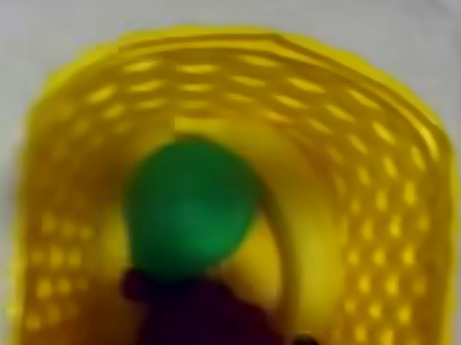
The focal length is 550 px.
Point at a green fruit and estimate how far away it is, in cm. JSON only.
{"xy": [192, 207], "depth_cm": 24.4}
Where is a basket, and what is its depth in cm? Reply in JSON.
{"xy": [386, 110], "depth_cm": 22.8}
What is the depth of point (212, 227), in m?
0.247
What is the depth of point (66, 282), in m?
0.224
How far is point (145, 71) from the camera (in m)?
0.206
